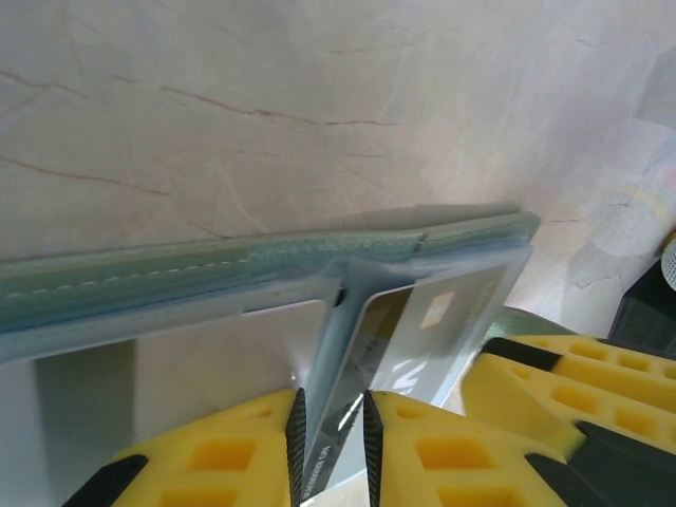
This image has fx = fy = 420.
Query: quick q: the grey credit card located at column 423, row 322 under 0.07 meters from the cam? (yes/no)
Result: No.
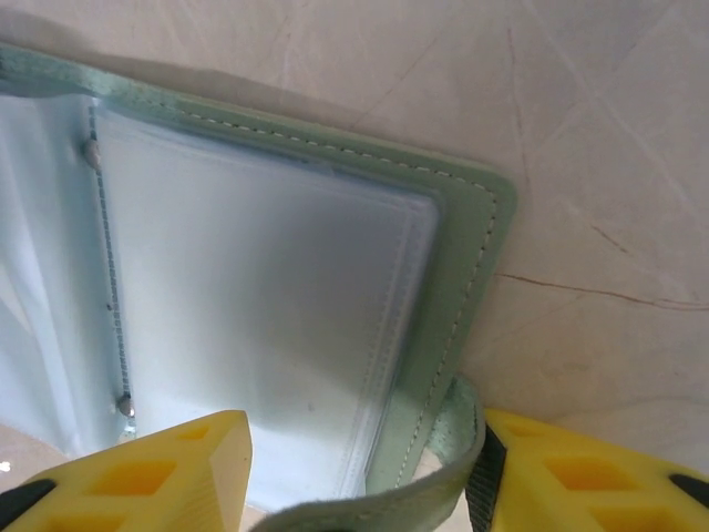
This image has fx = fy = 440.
Query: quick q: the point at column 620, row 478 under 0.1 meters from the cam? (yes/no)
Result: Yes.
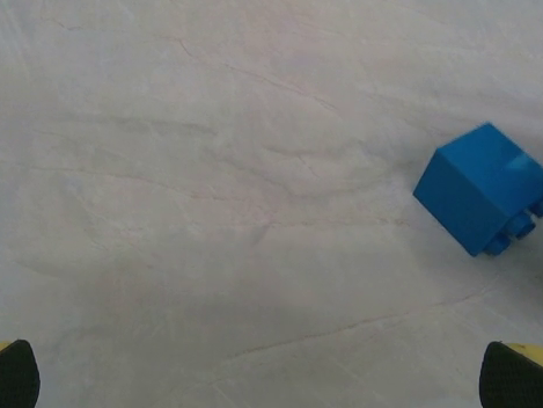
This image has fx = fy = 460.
Query: quick q: the point at column 330, row 396 under 0.38 meters from the cam? (yes/no)
Result: Yes.
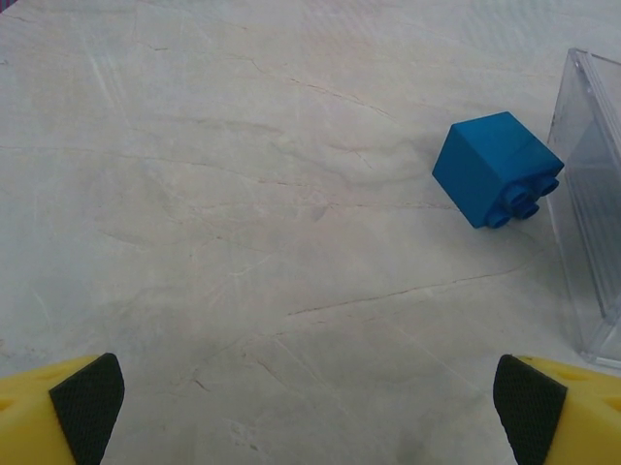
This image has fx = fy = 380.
Query: quick q: the point at column 547, row 338 under 0.08 meters from the cam? (yes/no)
Result: No.
